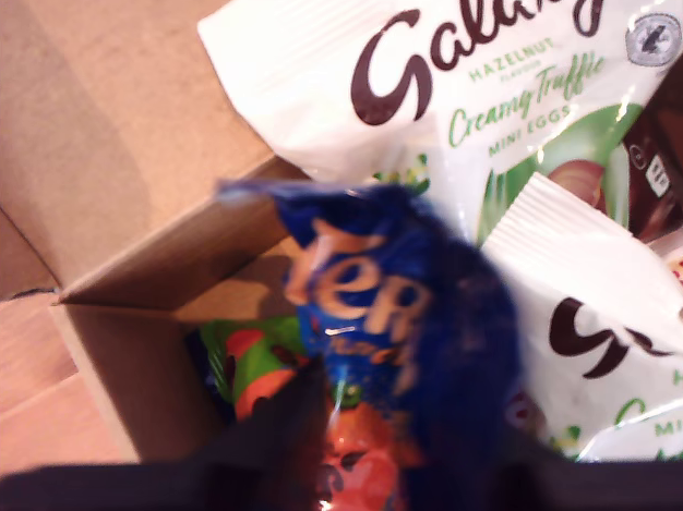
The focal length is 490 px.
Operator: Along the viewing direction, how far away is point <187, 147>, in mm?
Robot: Maybe 133 mm.
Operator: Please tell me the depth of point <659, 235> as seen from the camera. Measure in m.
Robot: Roughly 0.153 m.
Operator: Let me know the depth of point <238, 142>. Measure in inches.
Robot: Point <238, 142> sits about 5.3 in away.
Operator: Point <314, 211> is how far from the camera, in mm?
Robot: Roughly 103 mm.
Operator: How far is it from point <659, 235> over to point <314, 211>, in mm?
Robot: ~116 mm
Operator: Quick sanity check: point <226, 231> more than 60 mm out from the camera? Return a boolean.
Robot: true
